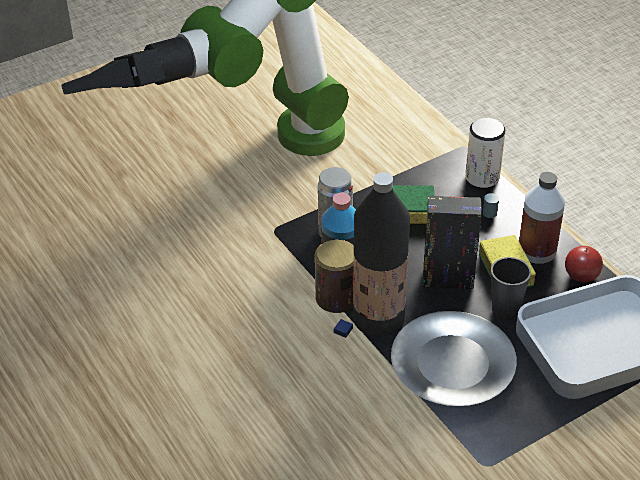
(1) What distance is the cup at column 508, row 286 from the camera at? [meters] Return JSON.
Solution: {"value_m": 2.00}
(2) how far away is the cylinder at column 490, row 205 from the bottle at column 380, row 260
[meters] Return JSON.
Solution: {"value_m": 0.39}
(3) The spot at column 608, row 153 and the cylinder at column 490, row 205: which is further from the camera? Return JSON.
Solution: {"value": "spot at column 608, row 153"}
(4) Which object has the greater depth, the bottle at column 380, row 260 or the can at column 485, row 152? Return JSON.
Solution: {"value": "can"}
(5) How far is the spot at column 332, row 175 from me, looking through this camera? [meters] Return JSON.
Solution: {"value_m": 2.14}
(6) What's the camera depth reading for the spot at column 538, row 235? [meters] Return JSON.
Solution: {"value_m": 2.12}
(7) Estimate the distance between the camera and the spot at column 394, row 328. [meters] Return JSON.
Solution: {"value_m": 2.04}
